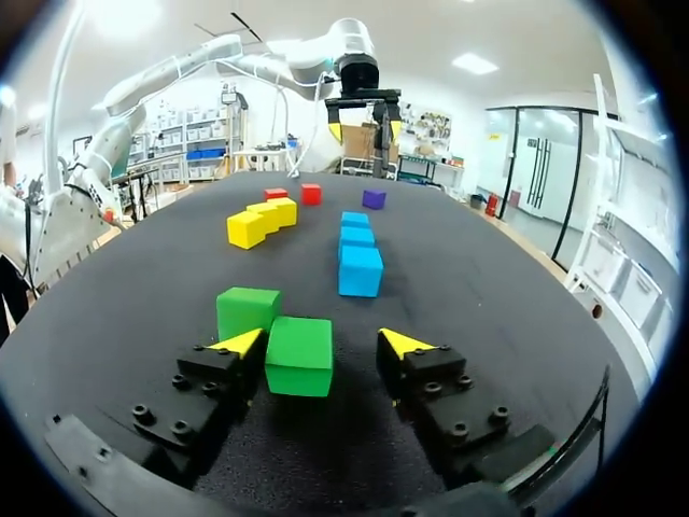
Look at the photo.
Looking at this photo, what's the depth of pixel (281, 73) (mm)? 479mm.
Which of the two, pixel (463, 100) or pixel (300, 430), is further from the camera? Pixel (463, 100).
I need the actual distance from pixel (171, 265) to pixel (300, 430), not the on-screen one. Answer in mm. 192mm.
What's the range from the camera to pixel (416, 130) (mm)? 3852mm.
How far back from the lens is pixel (450, 270) (mm)? 222mm.
What's the depth of pixel (171, 265) in this frame (mm)? 188mm.
